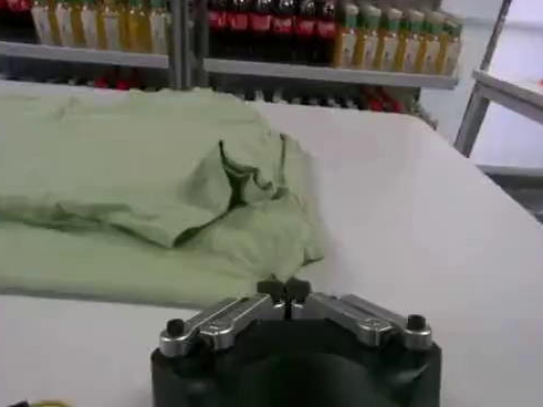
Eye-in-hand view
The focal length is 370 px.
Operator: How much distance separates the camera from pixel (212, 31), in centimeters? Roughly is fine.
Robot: Close to 122 centimeters.
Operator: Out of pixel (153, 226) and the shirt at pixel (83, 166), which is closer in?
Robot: Pixel (153, 226) is closest.
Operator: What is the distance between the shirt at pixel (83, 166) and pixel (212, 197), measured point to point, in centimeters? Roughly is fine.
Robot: The distance is about 14 centimeters.
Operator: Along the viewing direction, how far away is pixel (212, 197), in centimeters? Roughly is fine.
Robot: Looks like 29 centimeters.
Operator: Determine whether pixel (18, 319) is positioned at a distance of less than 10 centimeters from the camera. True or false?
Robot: false
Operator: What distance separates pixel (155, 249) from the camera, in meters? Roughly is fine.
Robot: Estimated at 0.25 meters.
